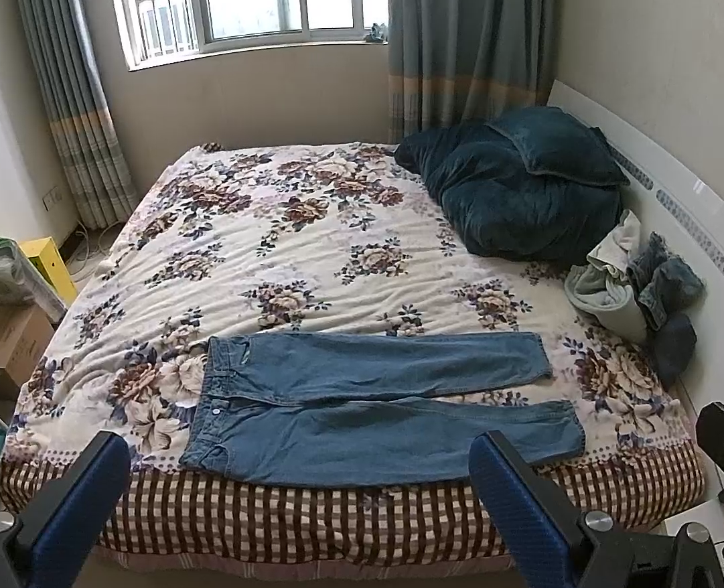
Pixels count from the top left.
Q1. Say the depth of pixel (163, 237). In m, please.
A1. 1.27

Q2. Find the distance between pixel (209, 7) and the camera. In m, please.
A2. 1.61

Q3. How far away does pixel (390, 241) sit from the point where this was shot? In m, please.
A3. 1.26

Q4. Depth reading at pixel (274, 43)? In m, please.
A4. 1.73

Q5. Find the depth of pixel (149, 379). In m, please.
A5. 0.84

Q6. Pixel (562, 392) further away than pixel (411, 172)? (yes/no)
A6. no

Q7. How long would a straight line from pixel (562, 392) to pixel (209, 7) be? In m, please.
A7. 2.20

